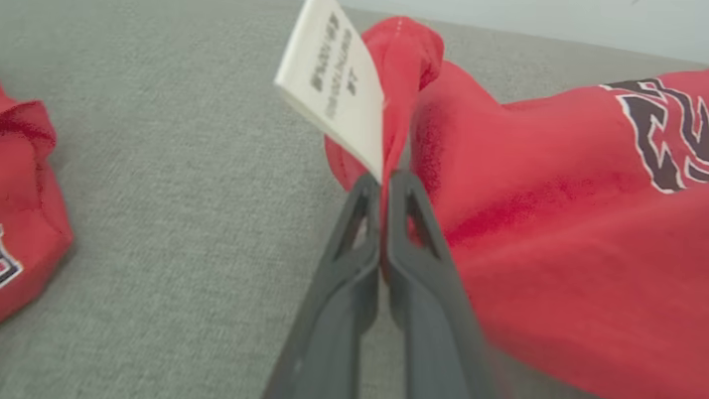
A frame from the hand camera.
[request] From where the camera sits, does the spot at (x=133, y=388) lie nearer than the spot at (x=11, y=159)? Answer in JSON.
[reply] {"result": true}
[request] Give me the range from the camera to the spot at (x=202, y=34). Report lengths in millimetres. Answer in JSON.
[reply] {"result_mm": 322}
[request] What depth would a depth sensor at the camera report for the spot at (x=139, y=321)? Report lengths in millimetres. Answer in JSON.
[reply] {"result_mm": 180}
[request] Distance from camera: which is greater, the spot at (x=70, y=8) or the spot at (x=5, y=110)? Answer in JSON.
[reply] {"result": "spot at (x=70, y=8)"}
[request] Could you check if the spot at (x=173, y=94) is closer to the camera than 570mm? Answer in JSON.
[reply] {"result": true}
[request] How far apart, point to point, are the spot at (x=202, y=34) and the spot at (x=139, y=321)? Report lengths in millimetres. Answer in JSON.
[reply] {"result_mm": 214}
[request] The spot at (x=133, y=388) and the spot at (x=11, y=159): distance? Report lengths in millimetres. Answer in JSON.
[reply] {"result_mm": 106}
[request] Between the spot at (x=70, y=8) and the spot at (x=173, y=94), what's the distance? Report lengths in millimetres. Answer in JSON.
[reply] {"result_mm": 159}
